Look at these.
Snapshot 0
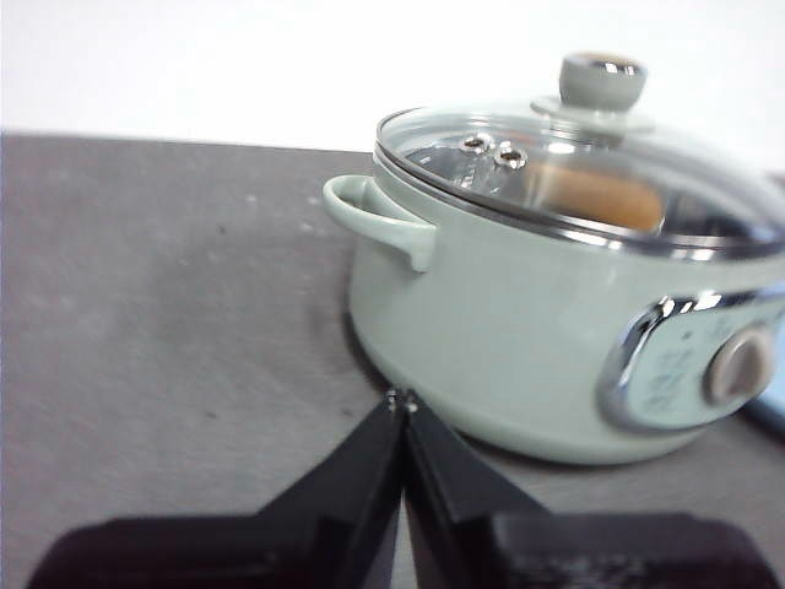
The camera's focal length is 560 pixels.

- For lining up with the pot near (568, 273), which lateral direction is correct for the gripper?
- right
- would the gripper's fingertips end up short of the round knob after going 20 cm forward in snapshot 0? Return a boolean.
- false
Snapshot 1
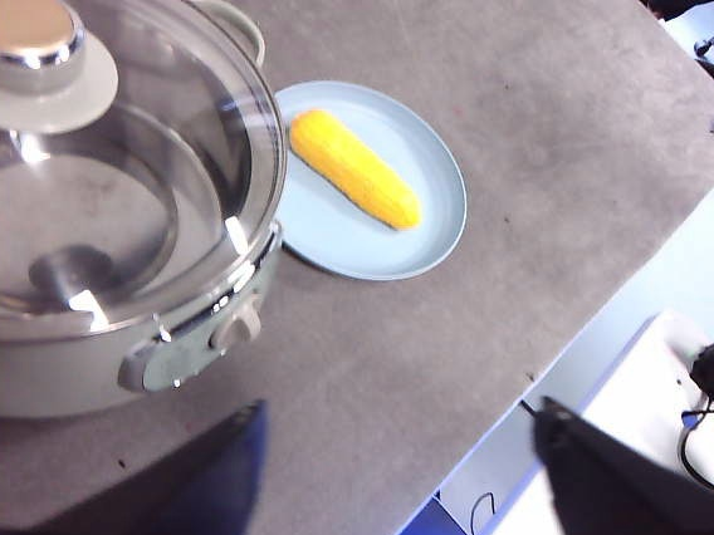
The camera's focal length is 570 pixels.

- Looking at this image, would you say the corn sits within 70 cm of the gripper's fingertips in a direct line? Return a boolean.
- true
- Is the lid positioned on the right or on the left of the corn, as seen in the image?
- left
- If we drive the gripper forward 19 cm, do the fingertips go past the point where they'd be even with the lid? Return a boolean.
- false
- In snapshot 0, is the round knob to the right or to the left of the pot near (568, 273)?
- right
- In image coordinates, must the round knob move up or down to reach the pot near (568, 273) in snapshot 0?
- up
